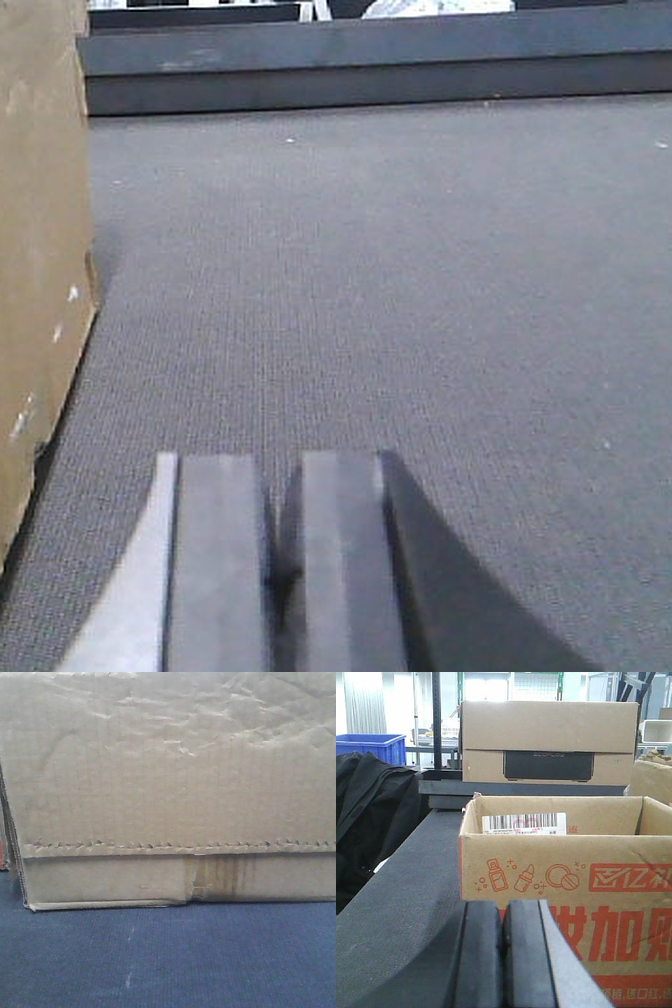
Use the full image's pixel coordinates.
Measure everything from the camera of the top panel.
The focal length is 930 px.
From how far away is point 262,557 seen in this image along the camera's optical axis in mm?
92

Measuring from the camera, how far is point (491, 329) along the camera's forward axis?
47.7 cm

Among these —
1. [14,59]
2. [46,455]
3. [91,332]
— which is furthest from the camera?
[91,332]

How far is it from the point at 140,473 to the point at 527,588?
0.150 m

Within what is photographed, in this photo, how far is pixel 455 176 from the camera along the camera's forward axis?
0.685 meters

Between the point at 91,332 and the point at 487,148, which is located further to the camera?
the point at 487,148

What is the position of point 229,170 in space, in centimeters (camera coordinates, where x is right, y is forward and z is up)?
(-8.2, 71.1, 12.8)

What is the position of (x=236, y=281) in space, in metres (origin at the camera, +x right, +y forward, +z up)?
(-0.057, 0.531, 0.031)

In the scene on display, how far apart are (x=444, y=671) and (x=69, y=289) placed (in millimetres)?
372

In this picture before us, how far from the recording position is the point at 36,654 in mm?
279

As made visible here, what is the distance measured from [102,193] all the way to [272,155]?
146mm

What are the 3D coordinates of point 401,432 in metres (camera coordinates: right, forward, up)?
(0.027, 0.396, -0.040)

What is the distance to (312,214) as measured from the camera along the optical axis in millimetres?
625

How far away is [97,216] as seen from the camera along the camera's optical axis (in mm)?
632

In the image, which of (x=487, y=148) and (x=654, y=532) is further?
(x=487, y=148)

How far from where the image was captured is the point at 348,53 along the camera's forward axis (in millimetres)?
851

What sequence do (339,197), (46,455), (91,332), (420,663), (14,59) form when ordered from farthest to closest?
(339,197) → (91,332) → (46,455) → (14,59) → (420,663)

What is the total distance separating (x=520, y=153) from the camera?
2.397ft

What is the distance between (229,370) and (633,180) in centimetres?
36.8

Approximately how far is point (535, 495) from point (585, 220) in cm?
29.4

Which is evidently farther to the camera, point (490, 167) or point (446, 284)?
point (490, 167)

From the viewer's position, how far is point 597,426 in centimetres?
40.1
